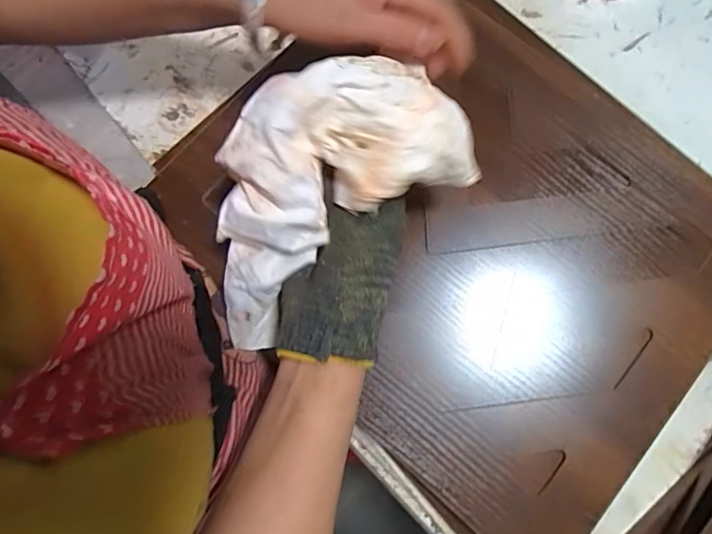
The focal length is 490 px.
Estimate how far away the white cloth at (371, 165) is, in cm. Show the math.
Edges: (225, 313), (467, 117)
Physical span: about 20.2 cm
Apparent span = sqrt((467 - 225)^2 + (313 - 117)^2) = 311 px
Depth = focal length * physical span / apparent span = 490 * 20.2 / 311 = 31.8 cm
